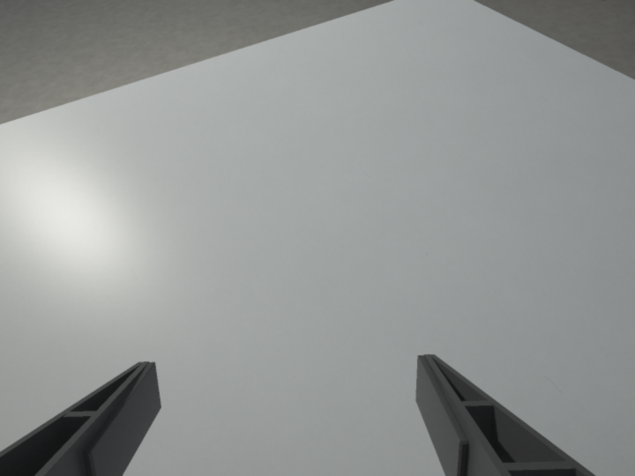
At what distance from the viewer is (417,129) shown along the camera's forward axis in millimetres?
416

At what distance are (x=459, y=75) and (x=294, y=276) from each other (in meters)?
0.34

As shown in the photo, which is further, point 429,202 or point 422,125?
point 422,125

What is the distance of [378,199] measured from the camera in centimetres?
35.9

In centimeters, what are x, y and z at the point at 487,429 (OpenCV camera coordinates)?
(4.2, 4.8, 9.7)

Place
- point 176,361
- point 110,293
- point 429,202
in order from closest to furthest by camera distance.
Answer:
1. point 176,361
2. point 110,293
3. point 429,202

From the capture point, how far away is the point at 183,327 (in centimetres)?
29.5

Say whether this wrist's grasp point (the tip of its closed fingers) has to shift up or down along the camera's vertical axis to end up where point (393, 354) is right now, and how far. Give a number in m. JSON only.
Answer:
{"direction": "down", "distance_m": 0.035}

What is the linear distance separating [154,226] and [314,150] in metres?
0.17

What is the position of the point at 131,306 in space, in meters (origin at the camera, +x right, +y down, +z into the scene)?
(-0.147, 0.054, 0.309)

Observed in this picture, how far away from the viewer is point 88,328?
0.30 meters

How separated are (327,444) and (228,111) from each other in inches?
14.67

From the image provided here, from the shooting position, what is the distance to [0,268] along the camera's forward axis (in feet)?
1.13

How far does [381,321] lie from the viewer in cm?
28.5

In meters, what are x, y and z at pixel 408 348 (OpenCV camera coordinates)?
(0.064, 0.077, 0.272)

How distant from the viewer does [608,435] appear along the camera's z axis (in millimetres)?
231

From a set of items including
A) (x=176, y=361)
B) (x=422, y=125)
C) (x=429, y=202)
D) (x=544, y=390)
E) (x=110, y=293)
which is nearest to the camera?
(x=544, y=390)

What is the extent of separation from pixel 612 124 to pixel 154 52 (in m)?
2.66

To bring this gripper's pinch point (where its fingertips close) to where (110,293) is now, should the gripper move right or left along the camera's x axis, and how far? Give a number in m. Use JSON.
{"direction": "left", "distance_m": 0.159}

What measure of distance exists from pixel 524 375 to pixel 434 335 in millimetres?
60

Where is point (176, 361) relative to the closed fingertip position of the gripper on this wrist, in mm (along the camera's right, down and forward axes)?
(-91, 42, 153)

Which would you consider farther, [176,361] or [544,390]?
[176,361]

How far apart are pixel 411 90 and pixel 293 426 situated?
0.38 meters

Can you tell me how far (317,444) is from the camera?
0.24 meters

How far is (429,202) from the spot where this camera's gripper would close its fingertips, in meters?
0.26

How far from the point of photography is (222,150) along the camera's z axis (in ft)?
1.38

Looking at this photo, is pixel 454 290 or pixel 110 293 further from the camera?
pixel 110 293
